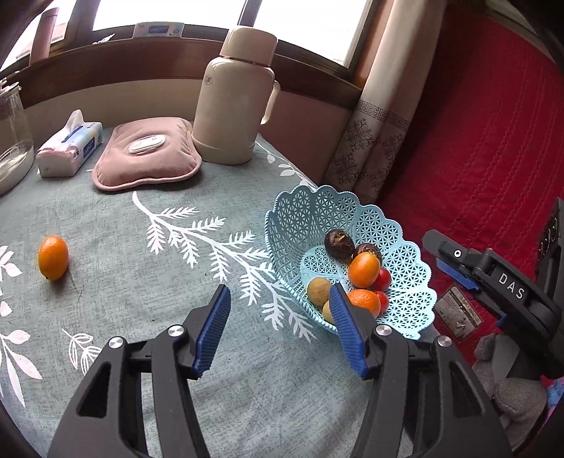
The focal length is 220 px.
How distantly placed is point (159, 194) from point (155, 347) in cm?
23.6

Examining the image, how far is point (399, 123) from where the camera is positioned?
0.72 meters

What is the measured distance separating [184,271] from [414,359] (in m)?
0.20

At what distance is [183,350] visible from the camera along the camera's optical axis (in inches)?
2.56

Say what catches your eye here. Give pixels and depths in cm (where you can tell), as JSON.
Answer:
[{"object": "curtain", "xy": [381, 134], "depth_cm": 75.9}, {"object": "pink hot-water bag", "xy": [148, 155]}, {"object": "glass jug", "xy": [11, 140]}, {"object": "cream thermos", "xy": [234, 99], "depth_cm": 28.8}, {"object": "light blue lattice basket", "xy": [317, 211], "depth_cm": 28.4}, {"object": "tissue pack", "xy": [68, 148]}]

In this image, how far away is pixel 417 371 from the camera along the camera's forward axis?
6.0 centimetres

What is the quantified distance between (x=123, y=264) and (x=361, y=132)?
0.88 m

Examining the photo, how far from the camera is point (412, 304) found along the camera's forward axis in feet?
0.69

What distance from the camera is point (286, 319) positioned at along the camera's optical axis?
0.19m

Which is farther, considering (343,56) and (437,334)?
(343,56)

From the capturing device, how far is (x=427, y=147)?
75.9 centimetres

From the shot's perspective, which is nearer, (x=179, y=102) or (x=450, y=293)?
(x=179, y=102)

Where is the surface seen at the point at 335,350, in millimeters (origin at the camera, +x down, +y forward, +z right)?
(111, 179, 52)

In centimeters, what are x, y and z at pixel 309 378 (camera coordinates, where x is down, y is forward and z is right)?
(12.4, 15.4, 2.5)

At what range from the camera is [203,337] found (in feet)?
0.23

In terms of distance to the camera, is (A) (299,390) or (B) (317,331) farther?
(B) (317,331)

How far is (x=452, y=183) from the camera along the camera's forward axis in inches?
27.42

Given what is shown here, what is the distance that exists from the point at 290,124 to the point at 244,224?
1.920ft
